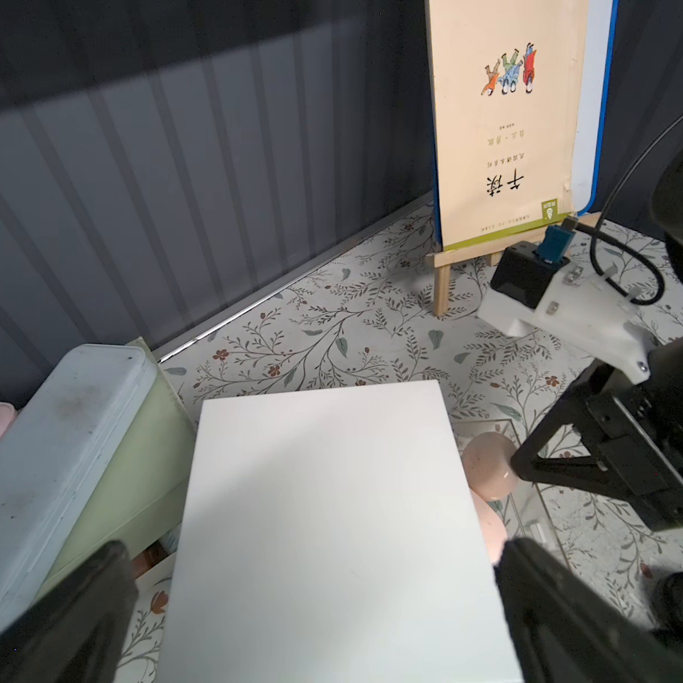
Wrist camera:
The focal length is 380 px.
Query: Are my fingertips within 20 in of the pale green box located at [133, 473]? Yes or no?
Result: Yes
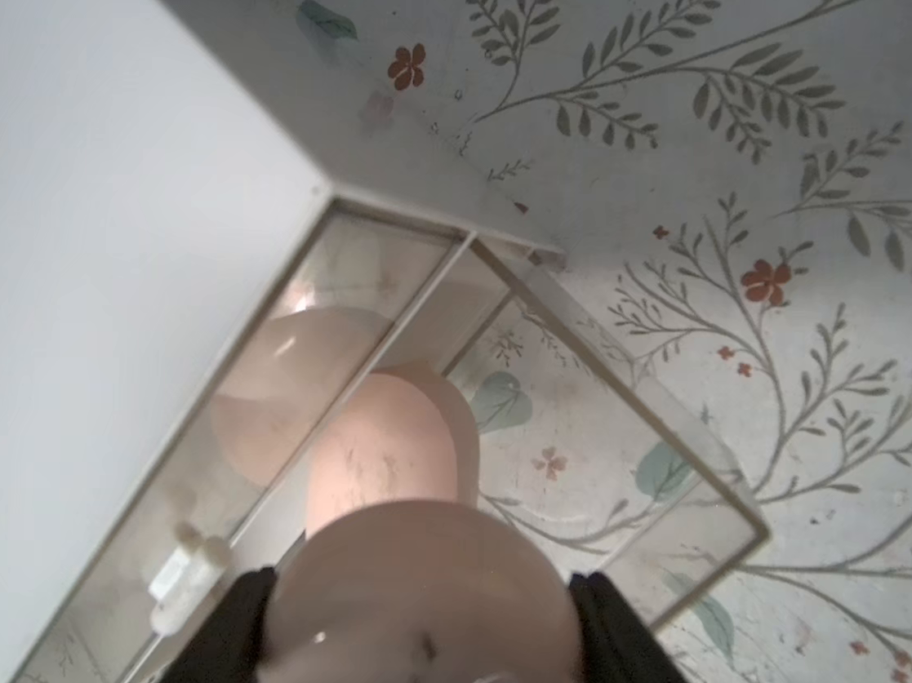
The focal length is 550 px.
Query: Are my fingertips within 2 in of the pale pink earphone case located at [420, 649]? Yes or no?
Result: Yes
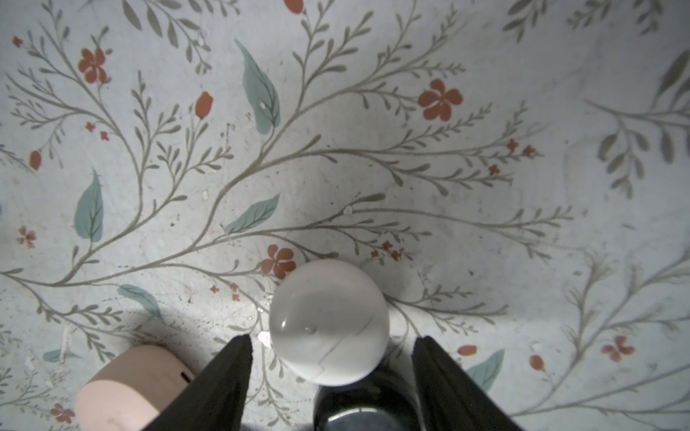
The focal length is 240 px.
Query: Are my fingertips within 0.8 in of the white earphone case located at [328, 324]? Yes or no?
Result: Yes
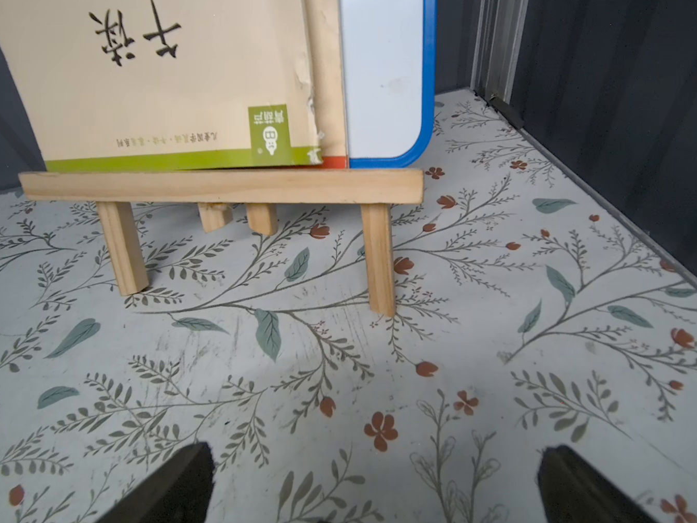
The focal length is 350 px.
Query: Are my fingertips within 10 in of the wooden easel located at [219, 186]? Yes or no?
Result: Yes
